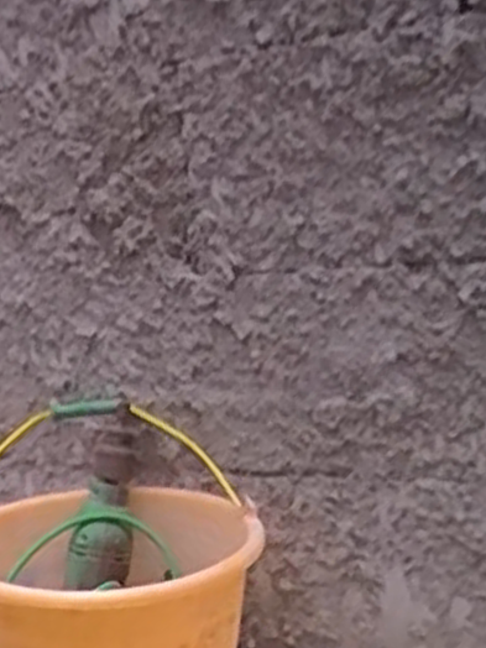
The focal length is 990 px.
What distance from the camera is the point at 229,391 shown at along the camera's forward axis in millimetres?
963

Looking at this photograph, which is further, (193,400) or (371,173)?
(193,400)

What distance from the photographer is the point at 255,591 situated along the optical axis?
38.65 inches

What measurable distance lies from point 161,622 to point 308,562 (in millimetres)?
222

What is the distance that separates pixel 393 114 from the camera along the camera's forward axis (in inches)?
34.04

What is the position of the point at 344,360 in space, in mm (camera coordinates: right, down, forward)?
(92, 34, 902)

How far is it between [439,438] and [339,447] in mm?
94

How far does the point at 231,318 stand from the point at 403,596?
31.0cm

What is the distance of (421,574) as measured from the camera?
904 mm

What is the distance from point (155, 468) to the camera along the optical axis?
1.01 metres

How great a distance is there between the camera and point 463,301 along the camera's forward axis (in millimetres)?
847

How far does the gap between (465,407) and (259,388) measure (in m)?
0.20

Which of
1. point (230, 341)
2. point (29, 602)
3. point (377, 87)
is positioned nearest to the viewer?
point (29, 602)

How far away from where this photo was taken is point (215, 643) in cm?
81.5

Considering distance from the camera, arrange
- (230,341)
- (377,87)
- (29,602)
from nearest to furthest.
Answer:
(29,602), (377,87), (230,341)

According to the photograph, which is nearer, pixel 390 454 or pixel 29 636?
pixel 29 636

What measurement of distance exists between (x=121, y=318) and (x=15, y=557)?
261mm

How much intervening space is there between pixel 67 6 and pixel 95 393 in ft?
1.25

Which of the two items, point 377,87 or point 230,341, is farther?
point 230,341

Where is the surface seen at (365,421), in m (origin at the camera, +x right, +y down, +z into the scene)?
(0.111, 0.089, 0.902)

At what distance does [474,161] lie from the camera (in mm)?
830

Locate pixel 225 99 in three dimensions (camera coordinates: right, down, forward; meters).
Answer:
(-0.016, -0.202, 0.927)

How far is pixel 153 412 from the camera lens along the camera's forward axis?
99.7 centimetres
